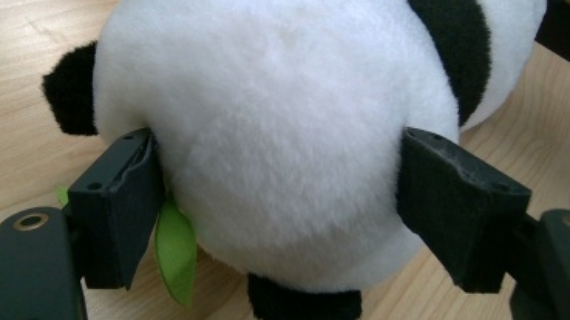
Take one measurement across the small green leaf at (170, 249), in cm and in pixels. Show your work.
Physical size ≈ 1.1 cm
Opposite edges: (155, 249), (196, 249)
Size in the image = 196 - 155 = 41 px
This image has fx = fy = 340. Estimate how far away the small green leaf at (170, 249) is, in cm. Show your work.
Distance from the camera = focal length * physical size / size in the image = 340 * 1.1 / 41 = 9.1 cm
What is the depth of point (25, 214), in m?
0.069
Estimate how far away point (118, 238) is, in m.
0.070
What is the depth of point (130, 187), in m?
0.075
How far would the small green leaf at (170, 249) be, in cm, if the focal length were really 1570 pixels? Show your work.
Distance from the camera = focal length * physical size / size in the image = 1570 * 1.1 / 41 = 42.1 cm
